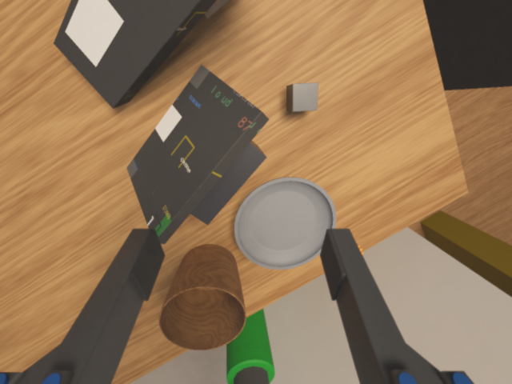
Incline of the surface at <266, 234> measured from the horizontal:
0 degrees
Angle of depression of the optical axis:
68 degrees
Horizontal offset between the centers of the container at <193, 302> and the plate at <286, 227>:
13.3 cm
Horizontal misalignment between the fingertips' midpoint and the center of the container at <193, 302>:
17.0 cm
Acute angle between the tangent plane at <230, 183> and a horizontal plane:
0 degrees
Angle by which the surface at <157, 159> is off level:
55 degrees
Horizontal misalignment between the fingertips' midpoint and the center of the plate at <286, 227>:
11.7 cm
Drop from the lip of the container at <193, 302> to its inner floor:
9.0 cm
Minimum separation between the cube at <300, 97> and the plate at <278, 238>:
7.9 cm
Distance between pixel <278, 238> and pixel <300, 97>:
19.5 cm
